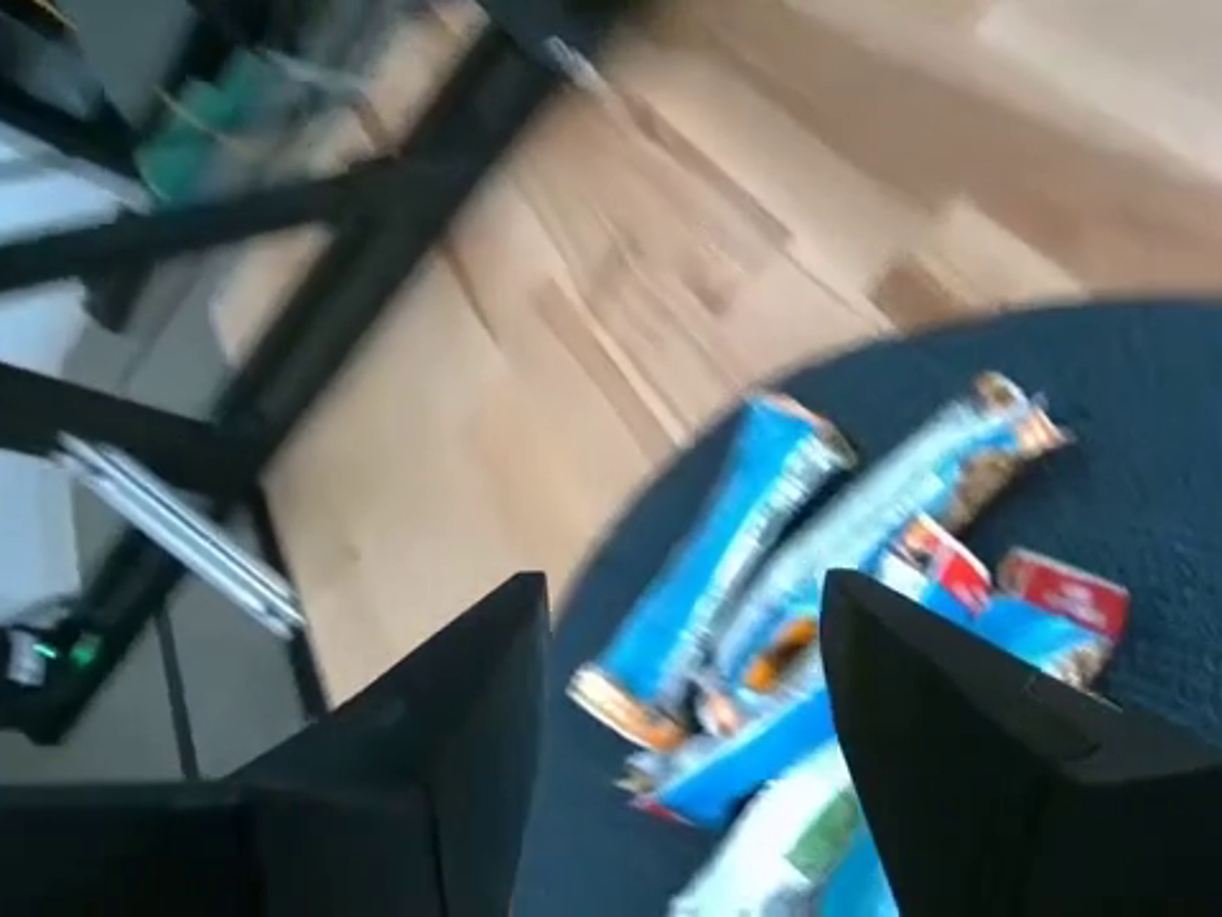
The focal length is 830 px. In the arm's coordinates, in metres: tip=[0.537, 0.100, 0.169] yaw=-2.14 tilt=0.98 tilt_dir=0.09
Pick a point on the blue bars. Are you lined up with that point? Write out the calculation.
Blue bars: pixel (798, 612)
Going straight down, the gripper lands at: (1057, 689)
Gap right in the image ≈ -0.058 m
Gap up in the image ≈ 0.024 m
Image right, in the arm's axes = (cos(yaw), sin(yaw)) = (cos(-2.14), sin(-2.14)) = (-0.539, -0.842)
Image up, in the arm's axes = (-sin(yaw), cos(yaw)) = (0.842, -0.539)
Move = gap right * image right + gap up * image up = -0.058 * (-0.539, -0.842) + 0.024 * (0.842, -0.539) = (0.051, 0.036) m
Target = tip + move = (0.537, 0.100) + (0.051, 0.036) = (0.588, 0.136) m
Distance to move = sqrt(0.051^2 + 0.036^2) = 0.062 m
Lined up (within 0.02 m)? 0.062 >= 0.02, so no
